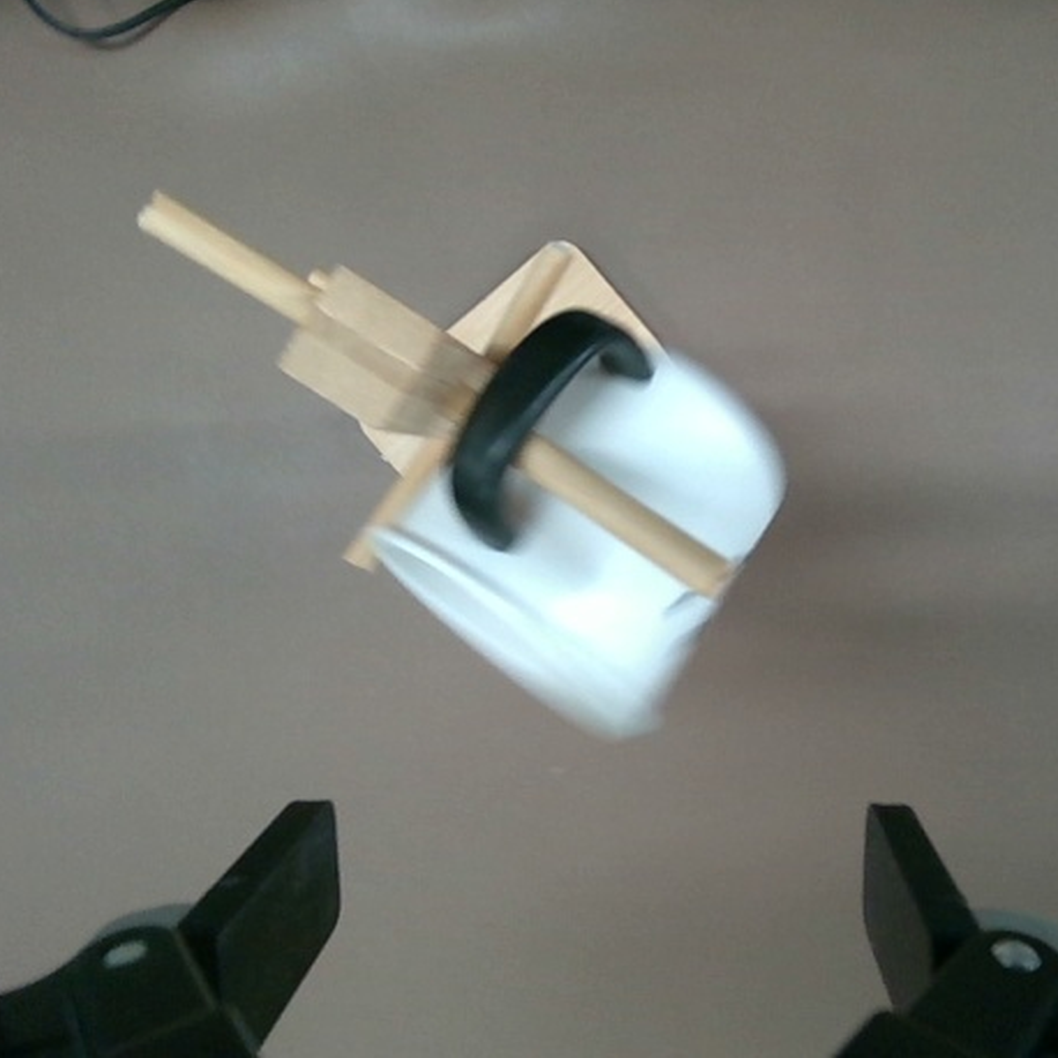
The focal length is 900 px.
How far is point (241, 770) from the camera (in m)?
0.526
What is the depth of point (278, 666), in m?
0.524
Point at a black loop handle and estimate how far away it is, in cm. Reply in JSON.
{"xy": [541, 366], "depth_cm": 20.1}
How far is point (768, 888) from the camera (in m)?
0.530
